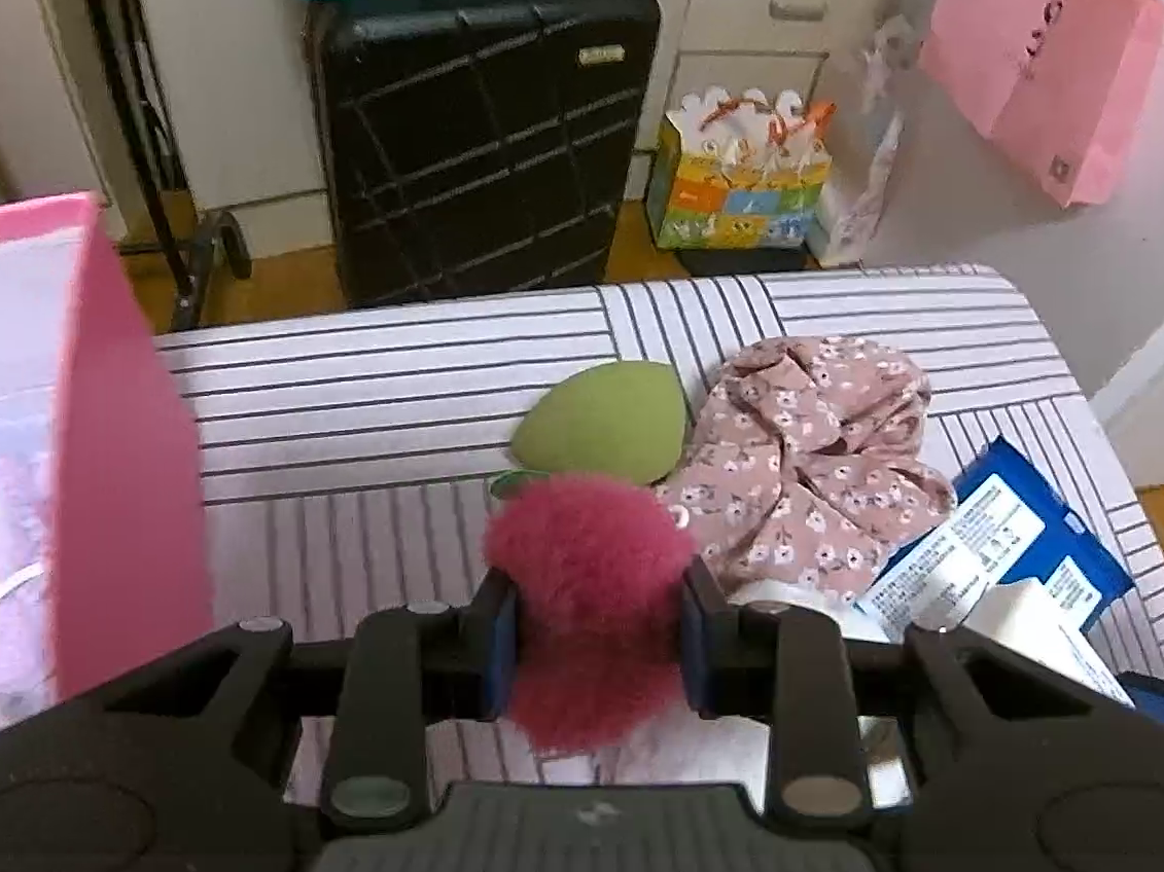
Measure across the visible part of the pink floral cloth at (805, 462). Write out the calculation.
Physical span ≈ 7.9 cm
Edge pixels: (721, 372), (892, 554)
Span in pixels = √((892 - 721)² + (554 - 372)²) = 250 px
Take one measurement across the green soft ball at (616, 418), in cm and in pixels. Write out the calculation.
Physical span ≈ 4.6 cm
Edge pixels: (533, 408), (685, 428)
Span in pixels = √((685 - 533)² + (428 - 408)²) = 153 px
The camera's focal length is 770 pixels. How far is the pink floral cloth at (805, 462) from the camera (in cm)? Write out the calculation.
Depth = focal length · physical span / span in pixels = 770 · 7.9 / 250 = 24.3 cm
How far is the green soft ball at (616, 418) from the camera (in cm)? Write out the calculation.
Depth = focal length · physical span / span in pixels = 770 · 4.6 / 153 = 23.2 cm
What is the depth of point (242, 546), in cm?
21.8
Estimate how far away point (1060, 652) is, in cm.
16.7
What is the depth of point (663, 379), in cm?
23.3
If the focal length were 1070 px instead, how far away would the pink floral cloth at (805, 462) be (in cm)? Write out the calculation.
Depth = focal length · physical span / span in pixels = 1070 · 7.9 / 250 = 33.8 cm
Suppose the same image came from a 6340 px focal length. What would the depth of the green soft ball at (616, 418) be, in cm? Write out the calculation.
Depth = focal length · physical span / span in pixels = 6340 · 4.6 / 153 = 190.6 cm
